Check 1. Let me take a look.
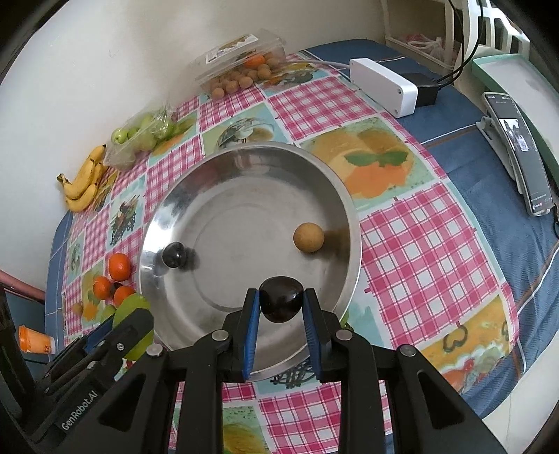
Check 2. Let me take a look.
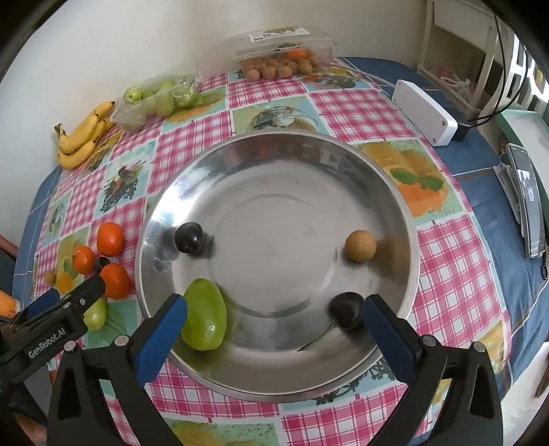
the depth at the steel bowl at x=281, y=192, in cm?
~20.0 centimetres.
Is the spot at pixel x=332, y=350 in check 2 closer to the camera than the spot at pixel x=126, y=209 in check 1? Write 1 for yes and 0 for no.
1
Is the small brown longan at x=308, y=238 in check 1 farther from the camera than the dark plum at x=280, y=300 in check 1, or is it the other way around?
The small brown longan.
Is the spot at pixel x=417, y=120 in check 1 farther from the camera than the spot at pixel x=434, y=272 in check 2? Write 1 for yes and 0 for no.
1
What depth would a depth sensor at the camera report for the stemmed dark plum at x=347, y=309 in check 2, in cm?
~13.3 centimetres.
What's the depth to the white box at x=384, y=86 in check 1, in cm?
~19.3 centimetres.
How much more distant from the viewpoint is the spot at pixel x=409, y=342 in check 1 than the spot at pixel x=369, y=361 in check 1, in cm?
~7.4 centimetres.
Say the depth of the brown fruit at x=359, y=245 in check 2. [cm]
~14.9 centimetres.
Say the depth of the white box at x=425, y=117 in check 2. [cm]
~19.5 centimetres.
